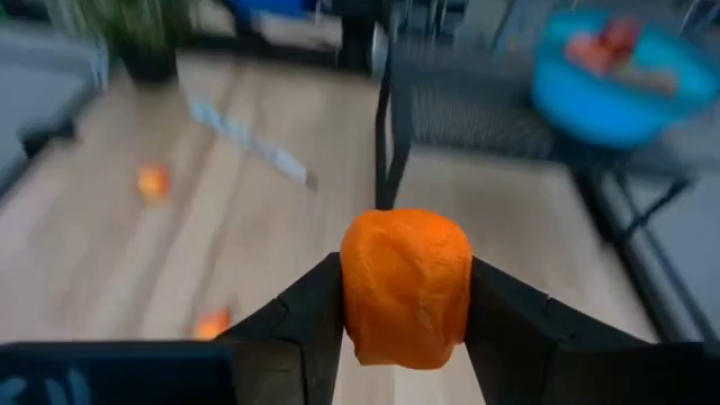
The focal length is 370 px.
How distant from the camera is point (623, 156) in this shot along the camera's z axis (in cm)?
37.2

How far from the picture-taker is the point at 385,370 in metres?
0.336

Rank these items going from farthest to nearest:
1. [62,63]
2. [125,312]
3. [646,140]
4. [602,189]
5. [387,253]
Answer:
[62,63] → [602,189] → [646,140] → [125,312] → [387,253]

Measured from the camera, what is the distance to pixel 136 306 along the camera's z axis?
1.105 feet

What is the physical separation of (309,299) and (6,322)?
38.9 cm

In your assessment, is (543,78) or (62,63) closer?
(543,78)

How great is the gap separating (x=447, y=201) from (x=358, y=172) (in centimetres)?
12.4

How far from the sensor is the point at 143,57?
1.581ft

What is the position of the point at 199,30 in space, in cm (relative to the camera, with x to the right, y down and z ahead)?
(-27.2, -29.3, 60.8)

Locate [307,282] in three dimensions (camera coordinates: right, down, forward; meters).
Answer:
(-0.012, 0.018, 0.082)

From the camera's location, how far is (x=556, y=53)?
0.349m

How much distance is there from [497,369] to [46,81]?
704mm

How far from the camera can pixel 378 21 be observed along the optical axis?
564 millimetres

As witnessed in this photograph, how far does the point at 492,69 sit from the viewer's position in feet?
1.464

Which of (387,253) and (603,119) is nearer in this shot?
(387,253)

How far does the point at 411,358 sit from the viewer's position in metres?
0.090

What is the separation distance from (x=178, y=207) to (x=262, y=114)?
7.65 inches

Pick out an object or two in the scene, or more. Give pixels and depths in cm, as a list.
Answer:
- small orange fruit (406,286): 8.7 cm
